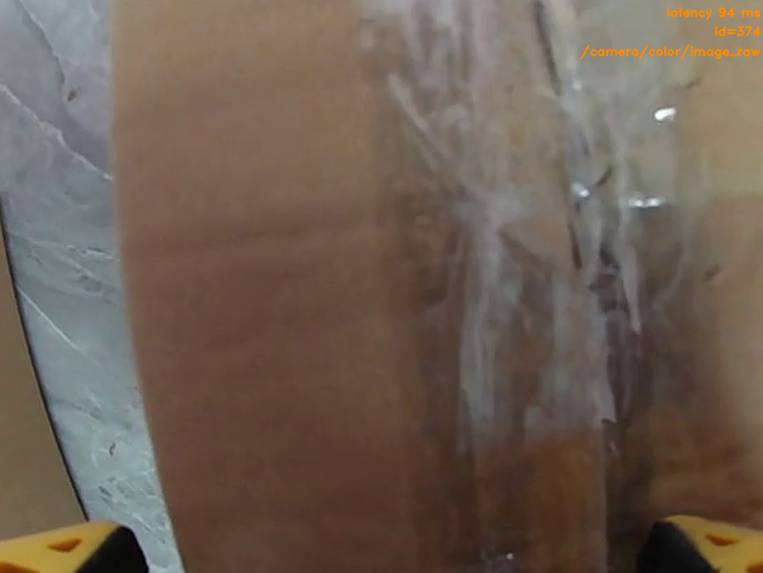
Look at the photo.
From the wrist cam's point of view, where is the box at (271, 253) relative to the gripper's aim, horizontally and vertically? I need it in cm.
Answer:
left by 2.0 cm and up by 4.9 cm
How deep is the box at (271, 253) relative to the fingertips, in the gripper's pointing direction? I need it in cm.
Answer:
1.7 cm
